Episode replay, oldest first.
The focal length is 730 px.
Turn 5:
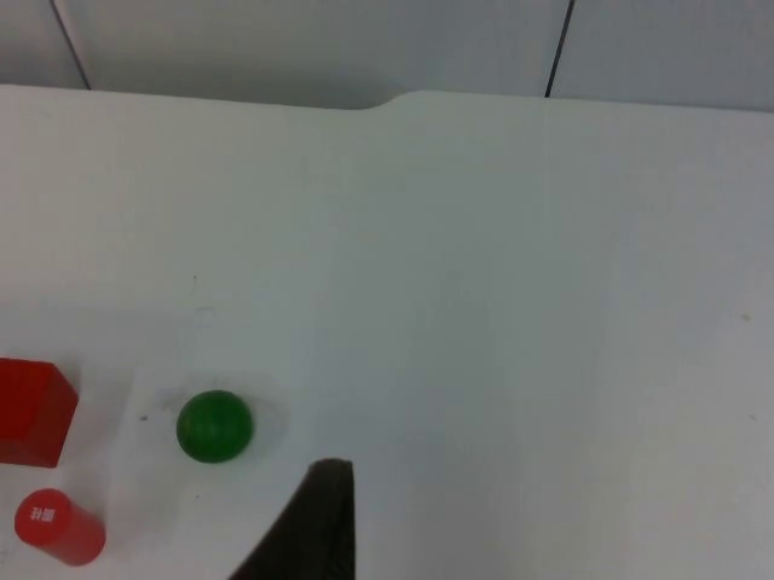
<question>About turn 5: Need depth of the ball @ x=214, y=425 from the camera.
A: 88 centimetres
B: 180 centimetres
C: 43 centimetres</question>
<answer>C</answer>
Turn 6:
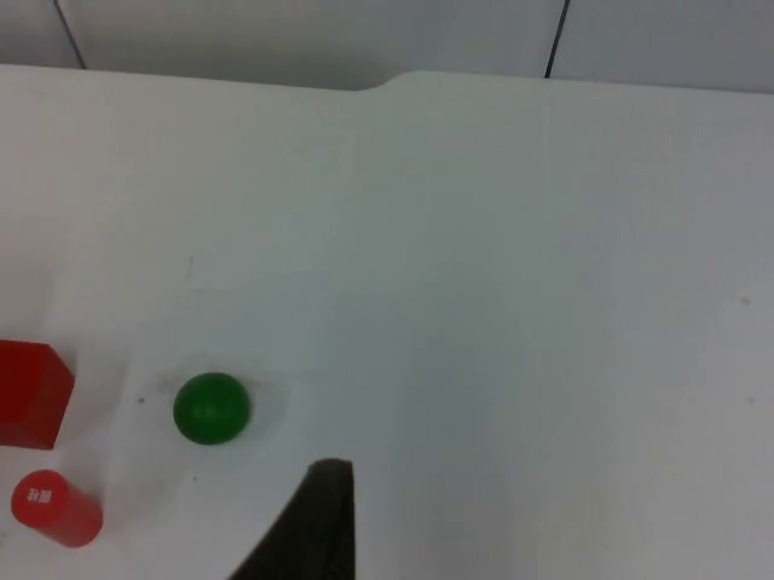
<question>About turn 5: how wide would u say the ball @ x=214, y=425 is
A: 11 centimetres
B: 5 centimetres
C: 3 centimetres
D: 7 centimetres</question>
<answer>B</answer>
